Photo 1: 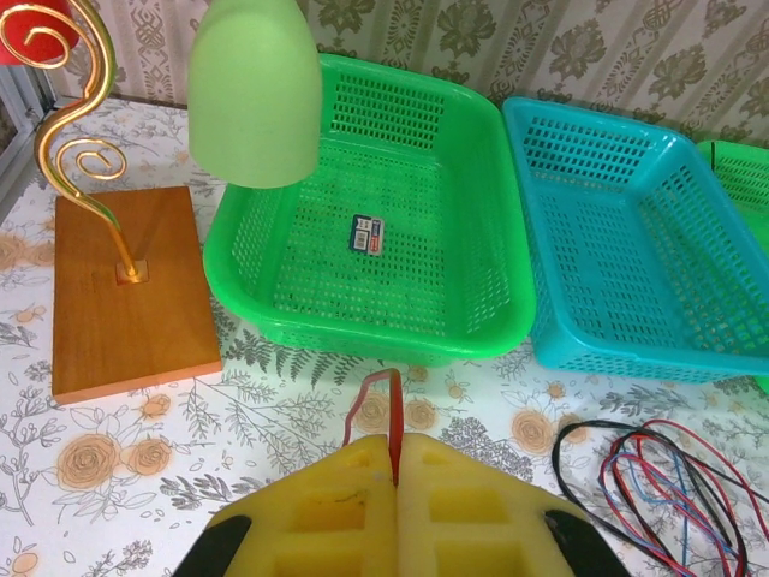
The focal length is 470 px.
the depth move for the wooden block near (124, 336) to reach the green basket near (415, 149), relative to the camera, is farther
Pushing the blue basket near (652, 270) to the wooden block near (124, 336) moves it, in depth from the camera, closer
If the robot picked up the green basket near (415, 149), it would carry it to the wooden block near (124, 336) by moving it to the left in the frame.
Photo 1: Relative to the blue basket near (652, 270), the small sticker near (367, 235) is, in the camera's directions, 35.4 centimeters to the left, 3.7 centimeters up and 6.8 centimeters back.
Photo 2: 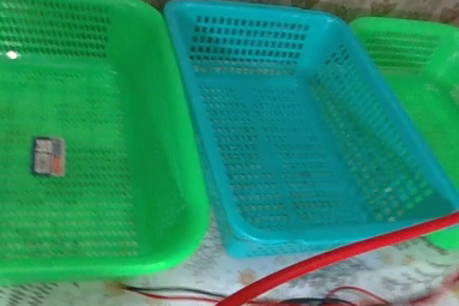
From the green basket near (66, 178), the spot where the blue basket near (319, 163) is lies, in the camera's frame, 30.4 centimeters to the right, 1.9 centimeters up and 10.5 centimeters forward.
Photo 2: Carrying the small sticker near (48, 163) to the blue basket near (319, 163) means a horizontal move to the right in the frame.
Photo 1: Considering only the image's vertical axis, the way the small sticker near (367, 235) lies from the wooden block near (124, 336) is up.
